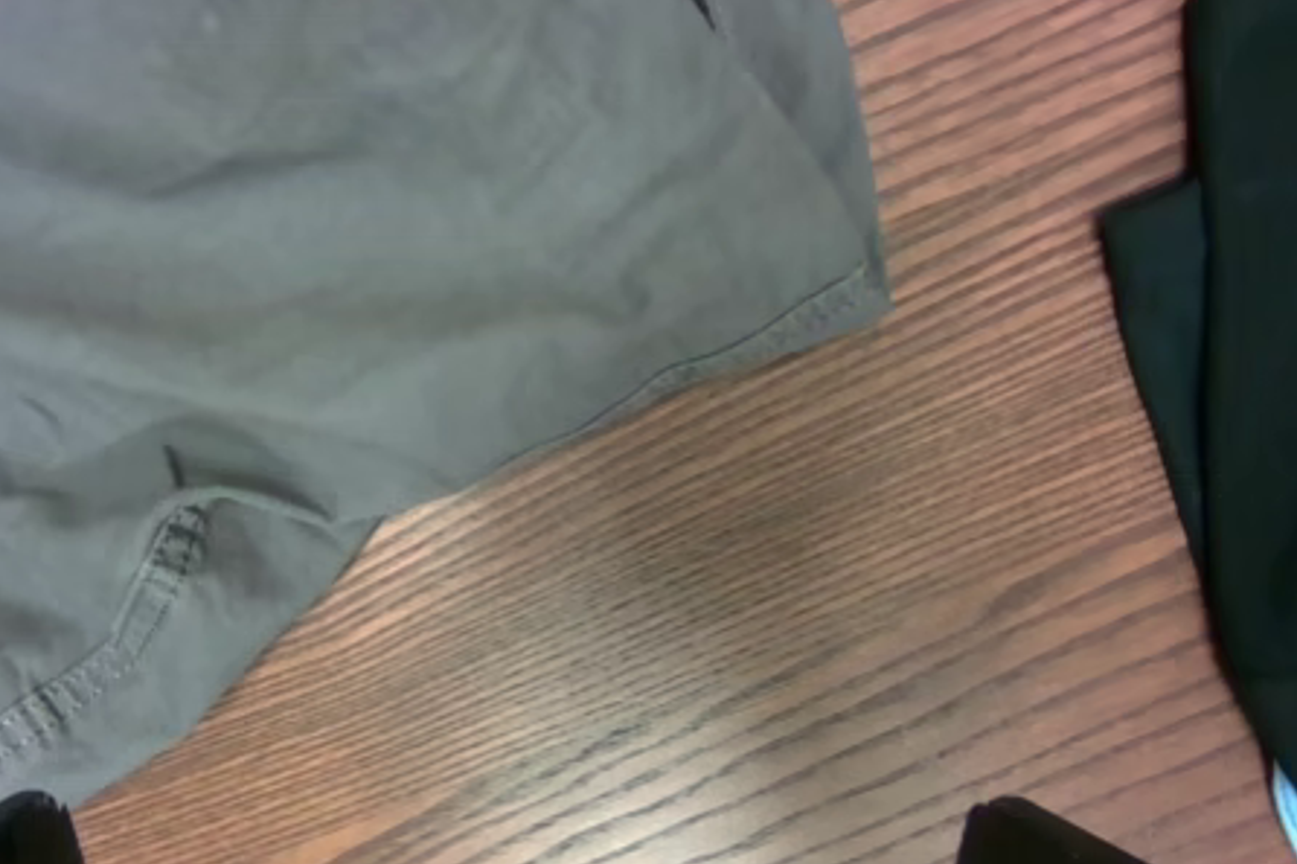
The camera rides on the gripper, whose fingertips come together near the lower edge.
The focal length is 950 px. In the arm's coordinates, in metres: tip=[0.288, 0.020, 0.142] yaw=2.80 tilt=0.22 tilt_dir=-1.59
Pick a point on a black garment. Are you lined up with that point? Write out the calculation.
Black garment: pixel (1283, 257)
Where the gripper would land: (561, 508)
Gap right in the image ≈ 0.159 m
Gap up in the image ≈ 0.062 m
Image right, in the arm's axes = (cos(yaw), sin(yaw)) = (cos(2.80), sin(2.80)) = (-0.942, 0.335)
Image up, in the arm's axes = (-sin(yaw), cos(yaw)) = (-0.335, -0.942)
Move = gap right · image right + gap up · image up = 0.159 · (-0.942, 0.335) + 0.062 · (-0.335, -0.942) = (-0.171, -0.005) m
Target = tip + move = (0.288, 0.020) + (-0.171, -0.005) = (0.117, 0.015) m
Length of the move = √((-0.171)² + (-0.005)²) = 0.171 m
Lined up (within 0.02 m)? 0.171 ≥ 0.02, so no
